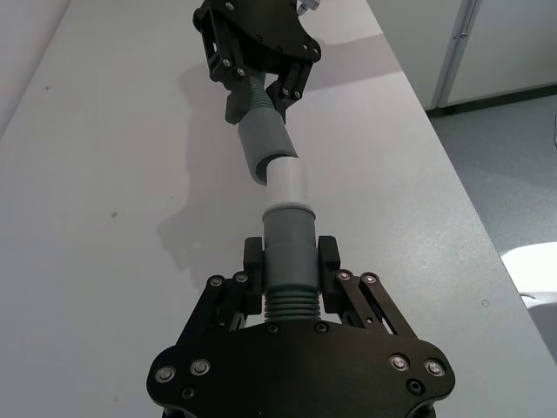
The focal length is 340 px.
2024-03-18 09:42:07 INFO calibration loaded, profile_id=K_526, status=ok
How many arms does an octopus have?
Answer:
An octopus has eight arms.
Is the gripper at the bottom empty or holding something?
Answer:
Holding something
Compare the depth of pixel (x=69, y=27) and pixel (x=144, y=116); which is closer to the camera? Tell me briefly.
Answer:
Pixel (x=144, y=116), it seems.
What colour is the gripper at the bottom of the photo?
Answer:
Black
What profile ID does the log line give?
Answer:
The profile ID is K_526.
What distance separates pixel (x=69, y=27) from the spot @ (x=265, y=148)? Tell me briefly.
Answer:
I'd say 506 millimeters.
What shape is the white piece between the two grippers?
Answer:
A cylinder
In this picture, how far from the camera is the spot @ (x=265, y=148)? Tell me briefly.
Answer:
188 millimeters from the camera.
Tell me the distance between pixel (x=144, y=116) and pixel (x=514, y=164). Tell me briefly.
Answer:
approx 1216 millimeters
